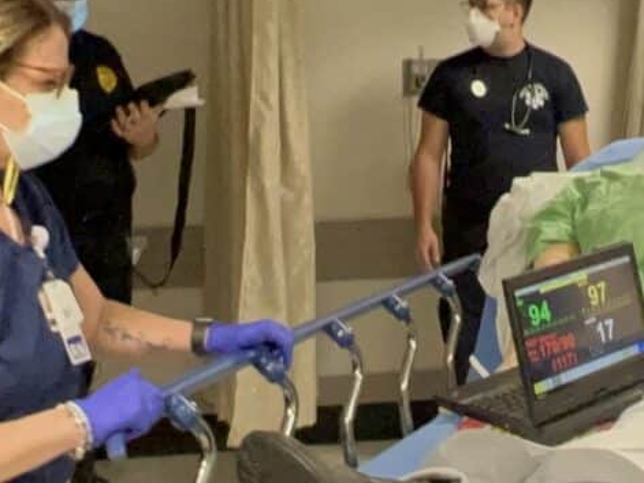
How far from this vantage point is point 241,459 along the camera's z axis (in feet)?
5.37

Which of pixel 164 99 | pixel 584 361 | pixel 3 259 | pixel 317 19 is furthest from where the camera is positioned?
pixel 317 19

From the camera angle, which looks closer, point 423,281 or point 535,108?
point 423,281

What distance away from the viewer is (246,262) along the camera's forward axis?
356 centimetres

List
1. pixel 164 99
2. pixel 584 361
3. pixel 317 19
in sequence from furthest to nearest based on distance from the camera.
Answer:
pixel 317 19 → pixel 164 99 → pixel 584 361

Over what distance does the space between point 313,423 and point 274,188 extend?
767 mm

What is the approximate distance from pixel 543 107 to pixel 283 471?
2114 mm

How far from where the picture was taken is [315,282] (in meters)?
3.89

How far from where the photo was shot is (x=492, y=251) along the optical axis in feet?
9.06

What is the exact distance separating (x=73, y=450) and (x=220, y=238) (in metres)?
2.42

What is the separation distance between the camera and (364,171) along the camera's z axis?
414 cm

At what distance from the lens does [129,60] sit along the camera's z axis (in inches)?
158

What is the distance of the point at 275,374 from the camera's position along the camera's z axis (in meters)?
1.94

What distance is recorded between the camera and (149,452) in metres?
4.11

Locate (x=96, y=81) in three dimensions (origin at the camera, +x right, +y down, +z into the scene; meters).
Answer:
(-0.60, -0.43, 3.34)

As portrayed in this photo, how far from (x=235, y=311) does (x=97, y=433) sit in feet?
7.32

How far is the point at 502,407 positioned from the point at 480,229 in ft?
4.72

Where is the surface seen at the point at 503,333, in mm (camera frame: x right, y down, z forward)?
(397, 200, 2644)

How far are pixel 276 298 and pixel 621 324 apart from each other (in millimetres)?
1586

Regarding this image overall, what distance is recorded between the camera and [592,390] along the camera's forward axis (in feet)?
6.81

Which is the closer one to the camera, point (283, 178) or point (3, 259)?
point (3, 259)

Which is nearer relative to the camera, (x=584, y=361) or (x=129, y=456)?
(x=584, y=361)

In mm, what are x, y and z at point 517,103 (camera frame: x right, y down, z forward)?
(560, -396, 3459)
